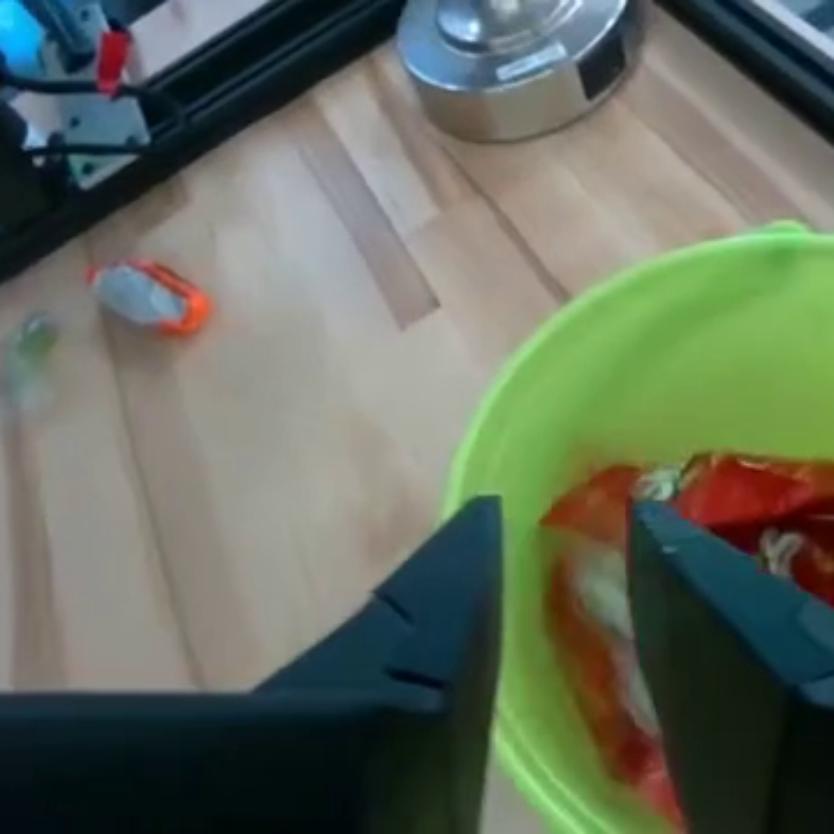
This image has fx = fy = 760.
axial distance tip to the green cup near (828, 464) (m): 0.10
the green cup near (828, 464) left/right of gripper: right
